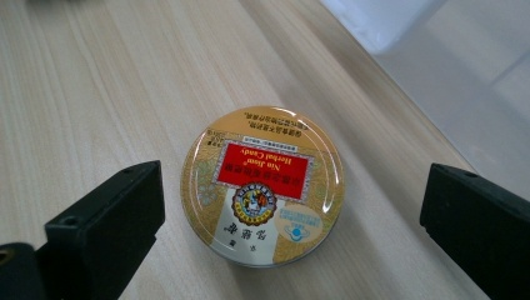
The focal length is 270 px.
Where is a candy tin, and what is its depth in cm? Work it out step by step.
Position in the image: (261, 184)
Edges: (181, 186), (343, 186)
Size in pixels = 343 − 181 = 162 px
True size ≈ 6.8 cm
Depth = focal length × true size / size in pixels = 270 × 6.8 / 162 = 11.3 cm
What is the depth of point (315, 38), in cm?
17.2
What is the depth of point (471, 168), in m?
0.14
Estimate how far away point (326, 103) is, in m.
0.15
